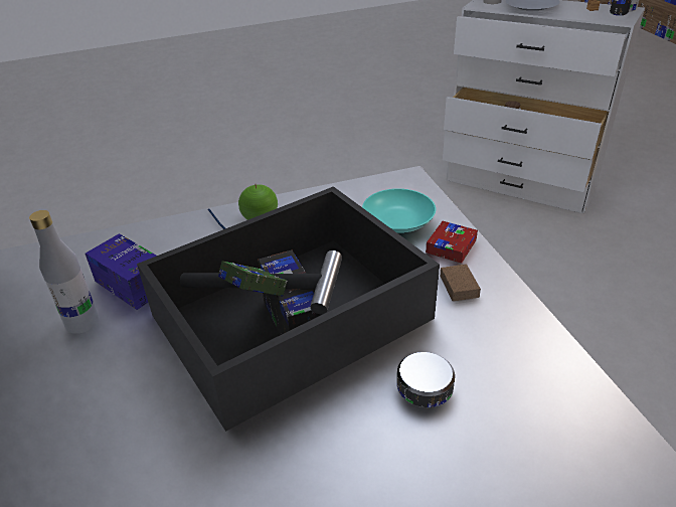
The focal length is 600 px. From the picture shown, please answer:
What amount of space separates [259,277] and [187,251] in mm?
183

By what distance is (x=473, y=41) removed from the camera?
252.2 centimetres

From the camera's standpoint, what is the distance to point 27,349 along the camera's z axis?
3.297 ft

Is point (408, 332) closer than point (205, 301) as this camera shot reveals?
Yes

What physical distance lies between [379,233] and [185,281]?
34.6 centimetres

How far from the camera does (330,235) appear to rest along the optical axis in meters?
1.209

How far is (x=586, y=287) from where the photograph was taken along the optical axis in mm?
2405

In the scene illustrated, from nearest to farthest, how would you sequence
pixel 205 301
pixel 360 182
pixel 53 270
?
1. pixel 53 270
2. pixel 205 301
3. pixel 360 182

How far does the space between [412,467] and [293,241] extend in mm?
498

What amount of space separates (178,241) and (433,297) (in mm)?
553

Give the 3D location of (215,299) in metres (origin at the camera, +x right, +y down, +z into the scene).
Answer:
(-0.224, 0.084, 1.090)

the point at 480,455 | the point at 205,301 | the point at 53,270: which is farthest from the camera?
the point at 205,301

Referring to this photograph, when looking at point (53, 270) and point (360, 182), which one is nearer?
point (53, 270)

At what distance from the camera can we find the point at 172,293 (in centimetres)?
104.9

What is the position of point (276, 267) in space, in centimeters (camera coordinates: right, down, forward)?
(-10.4, 2.3, 100.4)

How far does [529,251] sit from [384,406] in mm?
1863

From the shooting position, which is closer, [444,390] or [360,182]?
[444,390]

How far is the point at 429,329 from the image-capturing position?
3.348 feet

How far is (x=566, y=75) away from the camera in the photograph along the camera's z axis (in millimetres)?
2489

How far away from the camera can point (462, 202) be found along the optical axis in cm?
290.5

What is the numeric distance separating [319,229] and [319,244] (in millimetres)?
36

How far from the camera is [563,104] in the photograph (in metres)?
2.680

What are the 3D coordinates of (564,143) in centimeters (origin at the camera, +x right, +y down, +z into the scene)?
(93.0, -45.3, 252.4)
